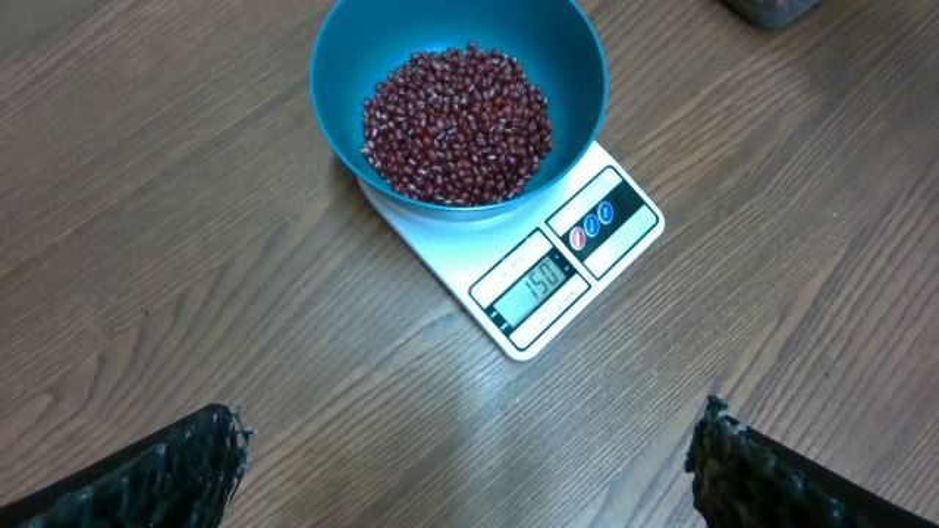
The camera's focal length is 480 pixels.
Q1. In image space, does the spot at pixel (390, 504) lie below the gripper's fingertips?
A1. yes

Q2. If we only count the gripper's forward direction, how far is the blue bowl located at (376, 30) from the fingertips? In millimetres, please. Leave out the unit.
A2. 268

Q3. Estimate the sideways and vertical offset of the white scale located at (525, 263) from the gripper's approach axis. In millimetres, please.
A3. right: 37 and down: 69

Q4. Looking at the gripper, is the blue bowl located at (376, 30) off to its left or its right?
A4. left

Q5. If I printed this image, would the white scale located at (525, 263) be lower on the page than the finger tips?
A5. no

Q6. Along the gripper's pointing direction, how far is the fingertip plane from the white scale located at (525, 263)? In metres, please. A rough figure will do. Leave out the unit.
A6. 0.22

